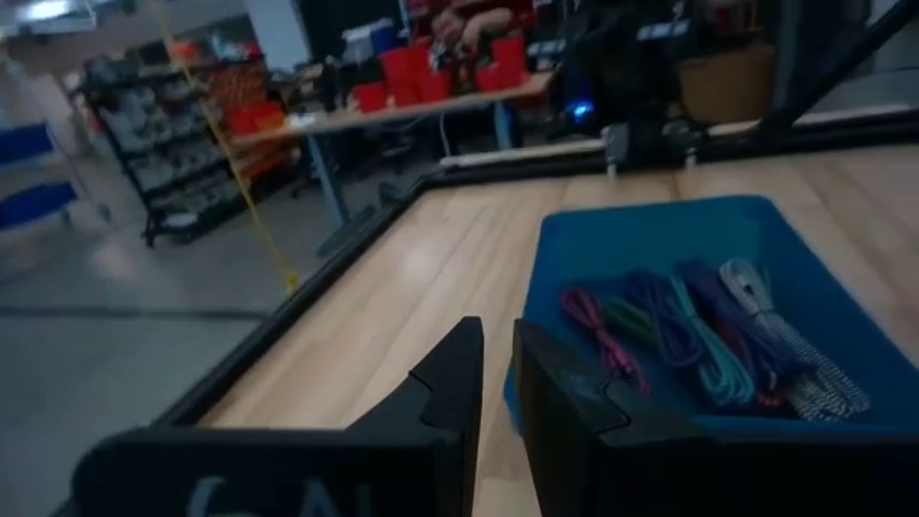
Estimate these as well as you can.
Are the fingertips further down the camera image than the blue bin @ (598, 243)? Yep.
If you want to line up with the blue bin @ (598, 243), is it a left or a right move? Right.
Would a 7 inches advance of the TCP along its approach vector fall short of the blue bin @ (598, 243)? Yep.
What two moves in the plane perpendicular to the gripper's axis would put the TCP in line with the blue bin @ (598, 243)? 4.3 inches to the right, 2.8 inches down.
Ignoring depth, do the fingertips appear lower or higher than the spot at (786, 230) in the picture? Lower.
